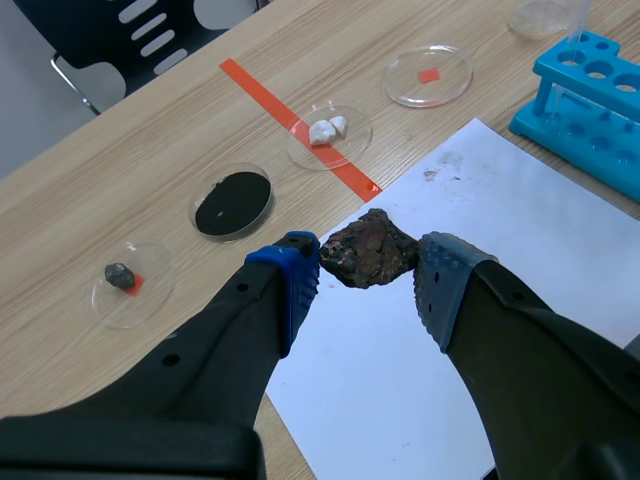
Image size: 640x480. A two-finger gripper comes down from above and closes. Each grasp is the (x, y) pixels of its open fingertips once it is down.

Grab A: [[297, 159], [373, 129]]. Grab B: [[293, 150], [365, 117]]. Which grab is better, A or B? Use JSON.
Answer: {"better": "B", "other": "slips"}

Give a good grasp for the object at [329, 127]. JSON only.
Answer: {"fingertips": [[322, 118], [337, 149]]}

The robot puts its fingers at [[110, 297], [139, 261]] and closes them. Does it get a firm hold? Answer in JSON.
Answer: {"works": true}

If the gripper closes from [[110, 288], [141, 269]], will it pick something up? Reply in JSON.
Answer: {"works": true}

